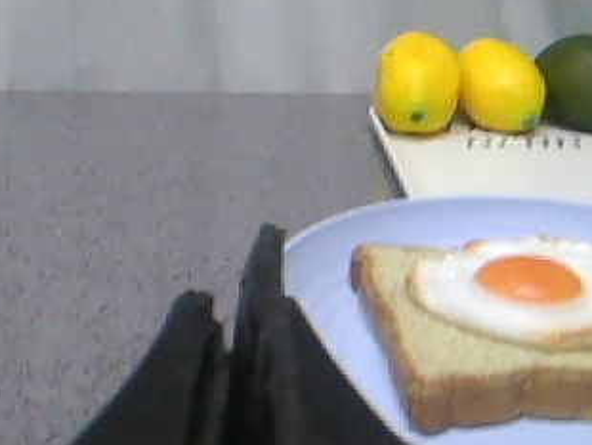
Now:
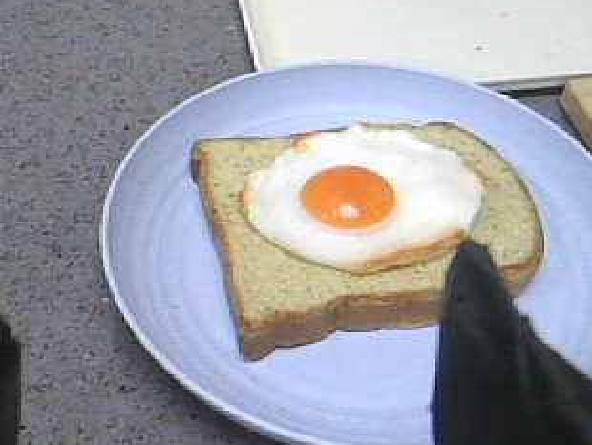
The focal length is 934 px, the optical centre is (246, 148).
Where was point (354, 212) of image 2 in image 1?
[537, 292]
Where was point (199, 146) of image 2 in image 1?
[360, 249]
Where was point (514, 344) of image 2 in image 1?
on the gripper
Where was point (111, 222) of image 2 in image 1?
hidden
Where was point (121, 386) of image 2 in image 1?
out of view
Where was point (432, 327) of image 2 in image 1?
out of view
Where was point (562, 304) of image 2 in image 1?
out of view
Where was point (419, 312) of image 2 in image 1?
out of view
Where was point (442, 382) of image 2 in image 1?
on the gripper
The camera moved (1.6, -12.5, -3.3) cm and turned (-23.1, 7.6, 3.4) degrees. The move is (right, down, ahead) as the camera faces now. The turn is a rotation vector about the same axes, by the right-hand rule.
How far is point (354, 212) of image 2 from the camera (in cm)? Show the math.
Same point in image 1: (537, 292)
Lens distortion: small
Without the rotation = (537, 292) rotated by (23.1, -7.6, -3.4) degrees = (406, -104)
Shift in y = -104 - 212 = -316 px
Pixels from centre = -104 - 148 = -252 px
Depth = (focal length * move down - pixels from centre * move ahead) / shift = (934 * (-12.5) - (-252) * (-3.3)) / (-316) = (-11675 - 831.6) / (-316) = -12506.6 / (-316) = 39.6 cm
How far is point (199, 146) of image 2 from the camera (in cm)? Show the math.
Same point in image 1: (360, 249)
Lens distortion: small
Without the rotation = (360, 249) rotated by (23.1, -7.6, -3.4) degrees = (230, -139)
Shift in y = -139 - 146 = -285 px
Pixels from centre = -139 - 148 = -287 px
Depth = (focal length * move down - pixels from centre * move ahead) / shift = (934 * (-12.5) - (-287) * (-3.3)) / (-285) = (-11675 - 947.1) / (-285) = -12622.1 / (-285) = 44.3 cm
